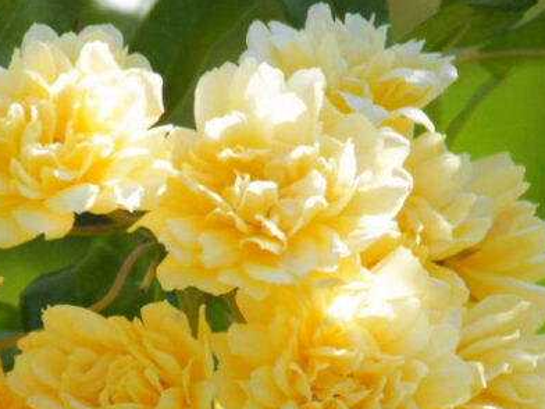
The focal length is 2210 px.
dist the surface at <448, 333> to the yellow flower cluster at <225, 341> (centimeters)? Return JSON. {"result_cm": 2}
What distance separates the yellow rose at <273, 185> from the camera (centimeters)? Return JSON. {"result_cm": 21}
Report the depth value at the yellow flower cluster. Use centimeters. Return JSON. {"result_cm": 22}
